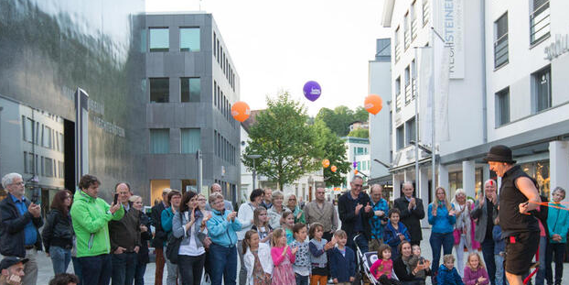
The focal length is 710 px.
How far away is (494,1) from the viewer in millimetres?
27871

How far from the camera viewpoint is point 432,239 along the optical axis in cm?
1260

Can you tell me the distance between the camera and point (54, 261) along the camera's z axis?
9.32 metres

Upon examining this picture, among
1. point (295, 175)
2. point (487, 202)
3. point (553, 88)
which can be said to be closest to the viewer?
point (487, 202)

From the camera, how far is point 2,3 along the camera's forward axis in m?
14.8

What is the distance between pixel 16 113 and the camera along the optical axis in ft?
51.0

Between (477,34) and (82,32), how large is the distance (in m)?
16.5

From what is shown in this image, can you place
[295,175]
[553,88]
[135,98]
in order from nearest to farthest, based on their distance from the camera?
[553,88]
[135,98]
[295,175]

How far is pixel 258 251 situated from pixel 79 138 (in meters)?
3.13

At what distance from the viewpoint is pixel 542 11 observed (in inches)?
897

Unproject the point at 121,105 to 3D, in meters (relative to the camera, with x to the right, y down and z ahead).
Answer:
(-6.17, -1.39, 26.67)

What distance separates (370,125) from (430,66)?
29942 mm

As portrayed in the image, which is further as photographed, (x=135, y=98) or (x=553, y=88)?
(x=135, y=98)

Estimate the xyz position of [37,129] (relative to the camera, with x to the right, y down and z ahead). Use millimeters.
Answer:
(-5962, -313, 17037)

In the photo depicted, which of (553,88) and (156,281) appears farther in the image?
(553,88)

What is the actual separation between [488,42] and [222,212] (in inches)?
824

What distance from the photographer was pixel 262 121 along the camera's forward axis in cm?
6258

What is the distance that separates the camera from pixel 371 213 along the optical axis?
12.0m

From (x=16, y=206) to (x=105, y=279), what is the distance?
1.46 m

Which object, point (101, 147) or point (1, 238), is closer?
point (1, 238)

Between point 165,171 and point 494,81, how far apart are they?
78.7 ft

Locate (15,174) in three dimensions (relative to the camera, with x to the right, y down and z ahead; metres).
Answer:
(-3.36, 0.40, 8.84)

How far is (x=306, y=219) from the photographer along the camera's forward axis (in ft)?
39.6
